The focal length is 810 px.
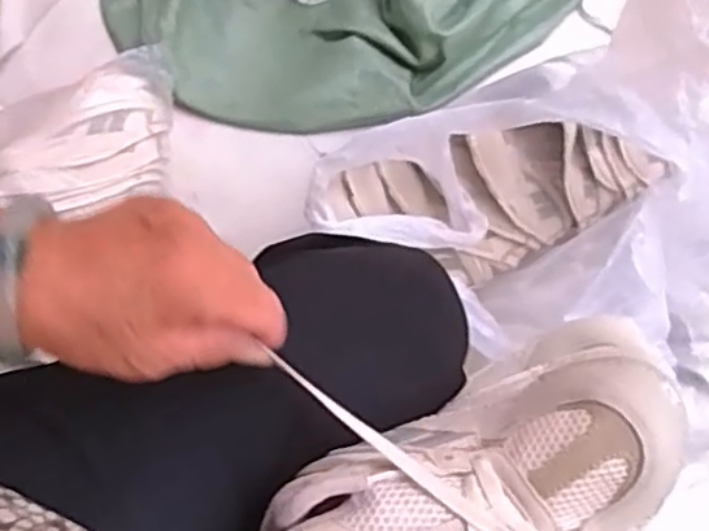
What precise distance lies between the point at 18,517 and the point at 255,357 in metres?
0.127

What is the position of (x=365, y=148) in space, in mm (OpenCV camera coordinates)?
(9, -98, 713)

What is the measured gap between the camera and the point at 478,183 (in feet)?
2.602

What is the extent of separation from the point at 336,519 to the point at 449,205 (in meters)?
0.444

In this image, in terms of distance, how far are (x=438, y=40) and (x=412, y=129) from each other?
0.964 ft

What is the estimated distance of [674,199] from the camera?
55.6 centimetres

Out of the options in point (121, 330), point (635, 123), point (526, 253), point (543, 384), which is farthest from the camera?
point (526, 253)

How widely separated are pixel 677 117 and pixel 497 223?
279 mm

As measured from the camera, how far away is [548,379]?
0.381 metres

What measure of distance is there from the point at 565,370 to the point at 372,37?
26.23 inches

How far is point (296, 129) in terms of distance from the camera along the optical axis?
975mm

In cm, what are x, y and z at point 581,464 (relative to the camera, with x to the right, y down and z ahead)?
(9.8, 8.6, 34.1)

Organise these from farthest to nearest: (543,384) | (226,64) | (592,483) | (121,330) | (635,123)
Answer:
(226,64) → (635,123) → (543,384) → (592,483) → (121,330)

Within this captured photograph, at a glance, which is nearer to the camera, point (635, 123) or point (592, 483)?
point (592, 483)

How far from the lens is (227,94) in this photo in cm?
98.3

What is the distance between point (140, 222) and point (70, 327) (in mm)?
48

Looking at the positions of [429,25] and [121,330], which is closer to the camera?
[121,330]

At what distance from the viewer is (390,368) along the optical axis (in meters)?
0.396

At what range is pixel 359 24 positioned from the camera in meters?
0.969

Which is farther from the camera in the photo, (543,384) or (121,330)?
(543,384)

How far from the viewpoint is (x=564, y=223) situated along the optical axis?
849 millimetres

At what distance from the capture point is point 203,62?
0.999 metres

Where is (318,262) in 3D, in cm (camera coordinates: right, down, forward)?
(-1.9, 0.0, 43.1)
